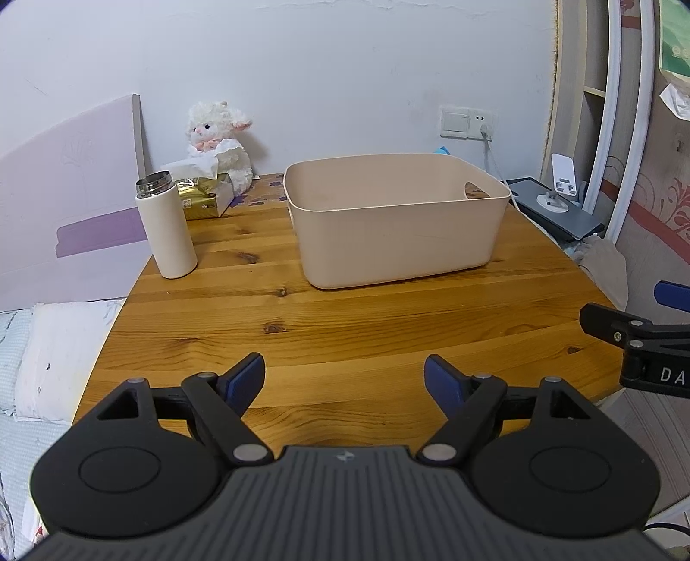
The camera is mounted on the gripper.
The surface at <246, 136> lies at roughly seventy-four centimetres from the camera.
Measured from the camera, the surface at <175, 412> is nine centimetres away.
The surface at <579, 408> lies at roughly seven centimetres from the camera.
